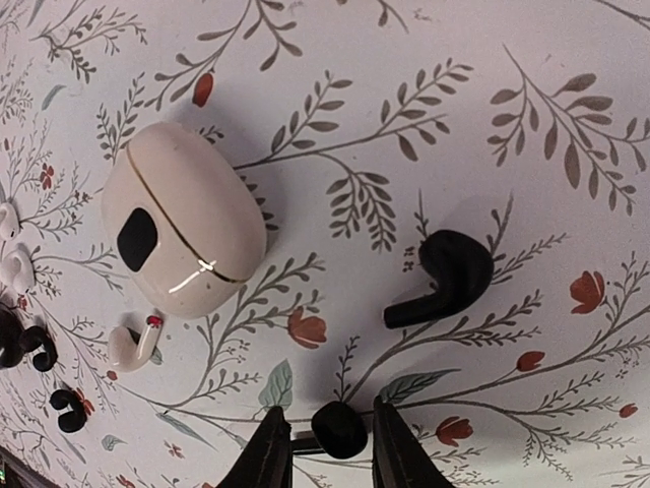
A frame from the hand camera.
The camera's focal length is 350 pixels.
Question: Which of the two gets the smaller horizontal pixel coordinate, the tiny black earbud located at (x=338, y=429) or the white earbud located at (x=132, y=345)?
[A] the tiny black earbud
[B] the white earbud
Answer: [B]

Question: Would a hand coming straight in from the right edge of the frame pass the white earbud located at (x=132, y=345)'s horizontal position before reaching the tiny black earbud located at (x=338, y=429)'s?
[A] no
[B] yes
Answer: [A]

